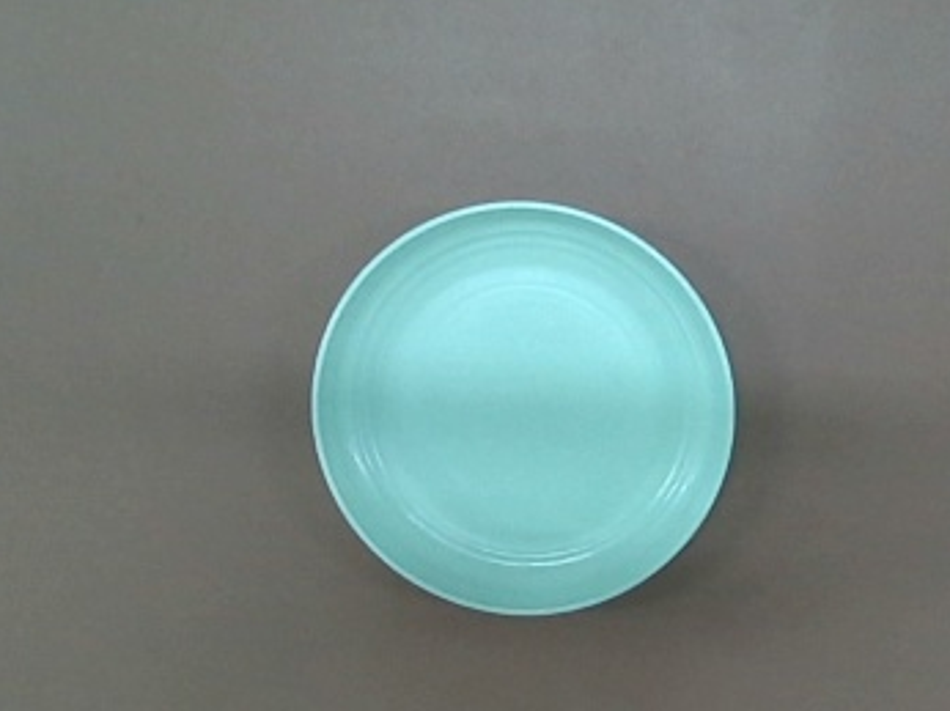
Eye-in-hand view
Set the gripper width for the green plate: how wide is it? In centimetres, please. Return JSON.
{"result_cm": 19.9}
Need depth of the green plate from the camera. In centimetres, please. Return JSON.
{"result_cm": 52.0}
